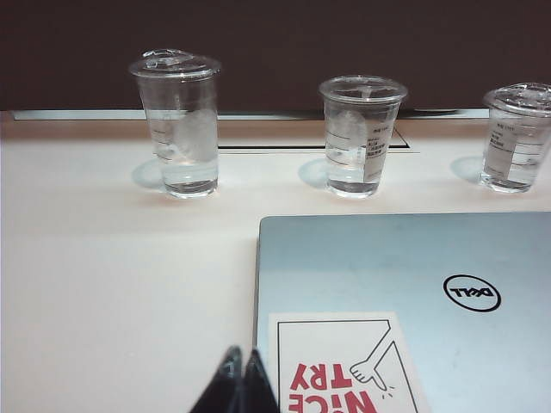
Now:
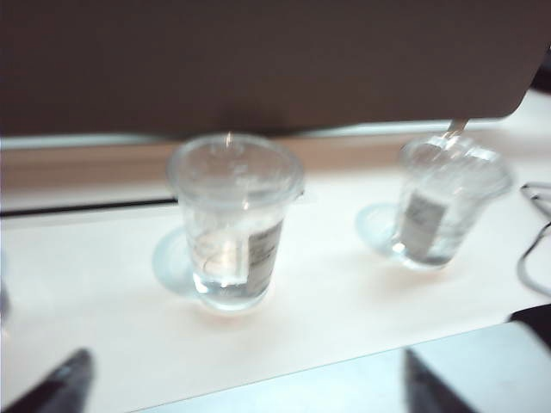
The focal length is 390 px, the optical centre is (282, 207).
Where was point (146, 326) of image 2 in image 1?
[296, 198]
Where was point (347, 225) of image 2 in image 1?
[443, 166]
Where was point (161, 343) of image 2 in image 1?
[306, 205]
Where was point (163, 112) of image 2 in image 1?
[304, 96]
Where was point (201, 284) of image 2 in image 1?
[332, 176]
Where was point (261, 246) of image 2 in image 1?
[375, 139]
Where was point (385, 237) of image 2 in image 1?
[474, 174]
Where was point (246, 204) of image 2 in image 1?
[368, 99]
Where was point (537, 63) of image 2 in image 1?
out of view
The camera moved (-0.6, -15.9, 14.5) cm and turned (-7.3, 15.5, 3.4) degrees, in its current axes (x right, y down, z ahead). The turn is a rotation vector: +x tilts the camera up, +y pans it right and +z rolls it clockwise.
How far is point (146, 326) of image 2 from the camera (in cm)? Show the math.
In image 1: (296, 198)
Lens distortion: small
Corrected for the turn = (296, 198) rotated by (7.3, -15.5, -3.4) degrees = (186, 149)
Disparity in y = 149 − 326 = -177 px
Pixels from centre = 149 − 207 = -58 px
Depth = (focal length × move down − pixels from centre × move ahead) / disparity = (390 × (-15.9) − (-58) × 14.5) / (-177) = (-6201 − (-841)) / (-177) = -5360 / (-177) = 30.3 cm
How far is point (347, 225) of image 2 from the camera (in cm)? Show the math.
In image 1: (443, 166)
Lens distortion: small
Corrected for the turn = (443, 166) rotated by (7.3, -15.5, -3.4) degrees = (328, 113)
Disparity in y = 113 − 225 = -112 px
Pixels from centre = 113 − 207 = -94 px
Depth = (focal length × move down − pixels from centre × move ahead) / disparity = (390 × (-15.9) − (-94) × 14.5) / (-112) = (-6201 − (-1363)) / (-112) = -4838 / (-112) = 43.2 cm
